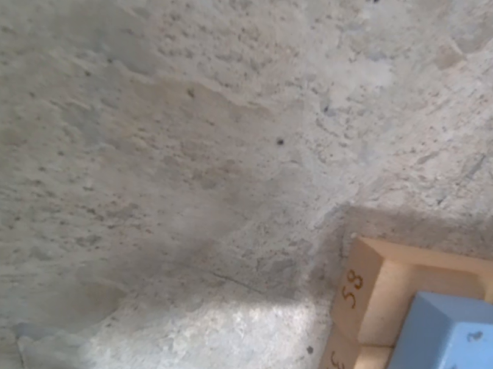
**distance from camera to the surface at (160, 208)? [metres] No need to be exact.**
0.10 m

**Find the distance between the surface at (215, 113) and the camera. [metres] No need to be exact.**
0.09 m

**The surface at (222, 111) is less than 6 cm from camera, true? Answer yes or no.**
no

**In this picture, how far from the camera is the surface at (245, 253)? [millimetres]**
105 mm

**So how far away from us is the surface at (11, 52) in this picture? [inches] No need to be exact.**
3 in

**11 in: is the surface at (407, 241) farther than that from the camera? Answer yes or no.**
no

